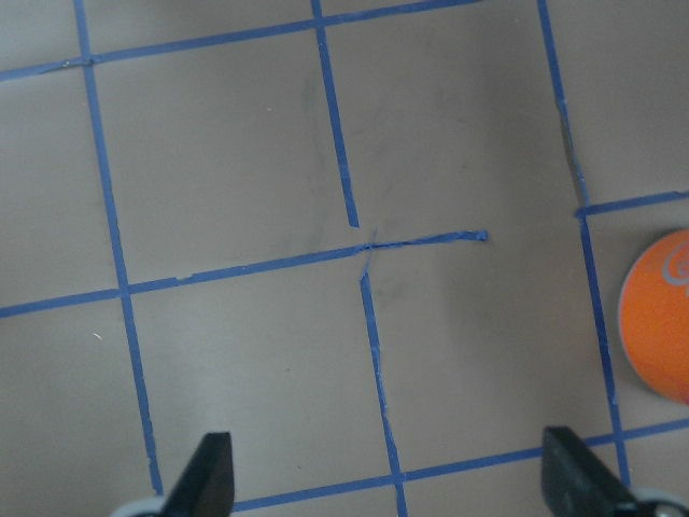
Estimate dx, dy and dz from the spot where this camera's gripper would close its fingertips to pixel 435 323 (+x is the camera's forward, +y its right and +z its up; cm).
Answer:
(35.8, 8.1, -0.8)

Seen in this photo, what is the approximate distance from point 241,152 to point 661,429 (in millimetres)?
525

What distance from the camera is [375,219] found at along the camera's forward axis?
517 mm

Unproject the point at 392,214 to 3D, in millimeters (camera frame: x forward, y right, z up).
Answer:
(518, 48, 47)

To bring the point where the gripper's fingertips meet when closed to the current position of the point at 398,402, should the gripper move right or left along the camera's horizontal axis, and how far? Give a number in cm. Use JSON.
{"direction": "right", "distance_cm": 4.3}

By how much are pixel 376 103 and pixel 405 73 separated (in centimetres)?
4.4

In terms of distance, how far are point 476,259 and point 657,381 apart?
205mm

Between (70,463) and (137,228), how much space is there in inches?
9.85

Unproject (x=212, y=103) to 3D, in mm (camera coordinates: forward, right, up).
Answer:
(514, -137, 161)

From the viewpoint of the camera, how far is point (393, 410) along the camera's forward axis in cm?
51.7

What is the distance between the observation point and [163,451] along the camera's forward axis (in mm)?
512

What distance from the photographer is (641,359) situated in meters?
0.485

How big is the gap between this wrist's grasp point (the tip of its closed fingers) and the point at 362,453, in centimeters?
38.3

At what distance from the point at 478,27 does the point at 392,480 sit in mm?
479

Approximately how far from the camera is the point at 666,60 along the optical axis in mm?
525

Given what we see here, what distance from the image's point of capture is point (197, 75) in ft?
1.686

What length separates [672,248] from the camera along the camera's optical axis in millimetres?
471

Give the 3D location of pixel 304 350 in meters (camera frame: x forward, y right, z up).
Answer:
(0.515, -0.043, -0.093)

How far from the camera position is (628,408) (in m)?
0.521

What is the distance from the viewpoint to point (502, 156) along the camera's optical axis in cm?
52.1

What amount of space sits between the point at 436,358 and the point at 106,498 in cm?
36.8

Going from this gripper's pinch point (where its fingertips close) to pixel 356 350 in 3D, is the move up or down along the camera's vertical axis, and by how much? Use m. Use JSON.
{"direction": "down", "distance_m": 0.035}
